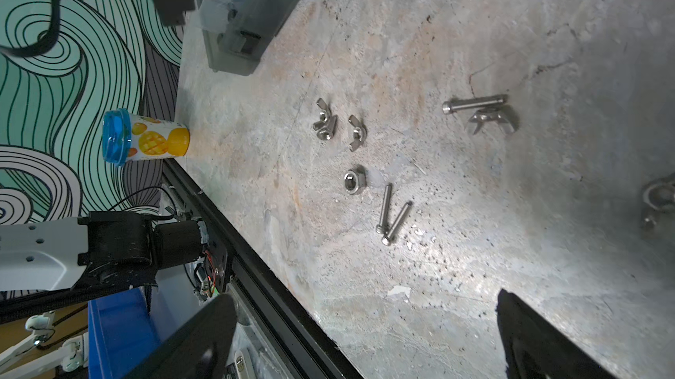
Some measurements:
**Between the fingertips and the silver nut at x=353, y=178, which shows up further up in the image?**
The silver nut at x=353, y=178

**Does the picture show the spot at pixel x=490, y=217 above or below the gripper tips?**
Above

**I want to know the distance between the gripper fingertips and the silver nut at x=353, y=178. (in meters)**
Roughly 0.137 metres

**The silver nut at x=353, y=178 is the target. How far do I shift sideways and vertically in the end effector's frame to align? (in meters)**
Left 0.005 metres / down 0.028 metres

